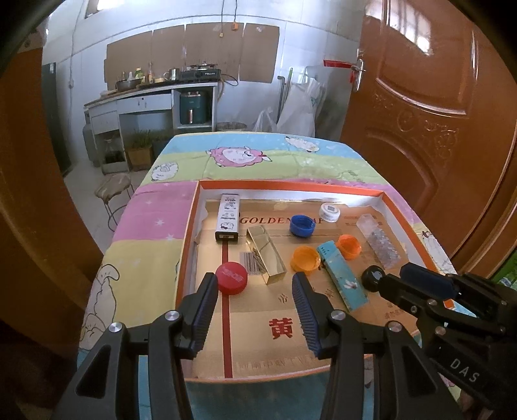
Question: Width of the gold box near (259, 241) please.
Answer: A gripper closing on the gold box near (259, 241) needs an opening of about 2.1 cm.

Question: the white cap near (329, 212) or the gold box near (259, 241) nearer to camera
Answer: Between the gold box near (259, 241) and the white cap near (329, 212), the nearer to the camera turns out to be the gold box.

Question: Distance of the blue cap near (302, 226) from the lens?
Answer: The distance between the lens and the blue cap near (302, 226) is 23.9 cm.

Question: Tell me the distance from the viewpoint to the red cap near (232, 276).
Answer: The red cap near (232, 276) lies at roughly 17.2 cm from the camera.

